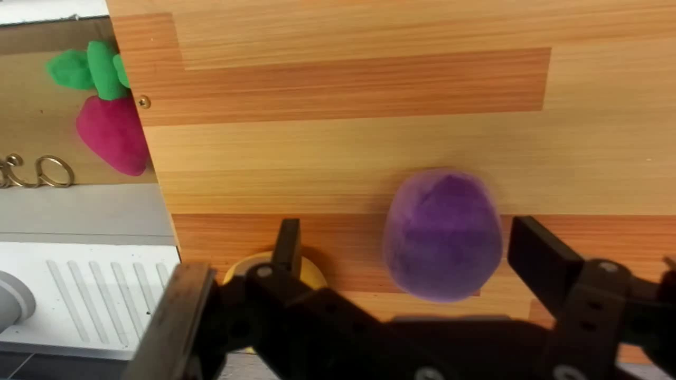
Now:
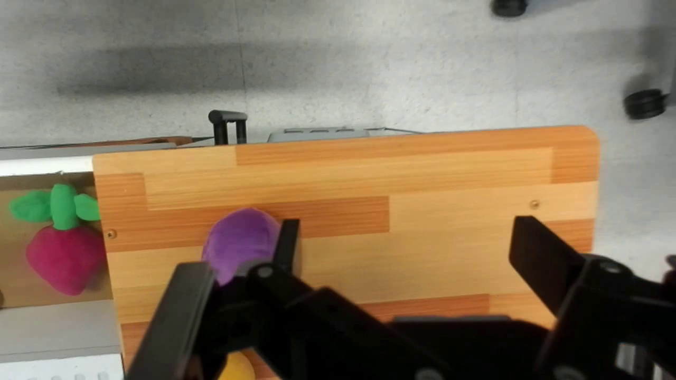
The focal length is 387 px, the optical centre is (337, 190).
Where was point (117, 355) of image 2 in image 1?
[172, 248]
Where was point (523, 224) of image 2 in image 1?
on the gripper
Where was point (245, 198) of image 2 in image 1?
[315, 51]
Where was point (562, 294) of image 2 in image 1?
on the gripper
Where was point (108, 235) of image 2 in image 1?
[139, 104]
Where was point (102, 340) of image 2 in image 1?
[160, 228]
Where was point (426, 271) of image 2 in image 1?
[590, 175]
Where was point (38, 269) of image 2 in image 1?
[91, 145]
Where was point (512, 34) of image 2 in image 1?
out of view
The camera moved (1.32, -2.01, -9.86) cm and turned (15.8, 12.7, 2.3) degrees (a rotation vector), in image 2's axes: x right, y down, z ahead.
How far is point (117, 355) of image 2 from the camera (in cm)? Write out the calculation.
Match in image 1: (172, 248)
Lens distortion: small
Without the rotation = (172, 248) rotated by (-15.8, -12.7, -2.3) degrees = (40, 393)
Shift in x = 40 - 117 = -77 px
Pixels from centre = 40 - 337 = -297 px
Depth = (focal length × move right - pixels from centre × move ahead) / shift = (387 × 1.32 - (-297) × (-9.86)) / (-77) = (510.84 - 2928.42) / (-77) = -2417.58 / (-77) = 31.4 cm
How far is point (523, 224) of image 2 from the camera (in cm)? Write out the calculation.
Match in image 1: it moves with the camera, so can't triangulate
Depth ≈ 15.2 cm
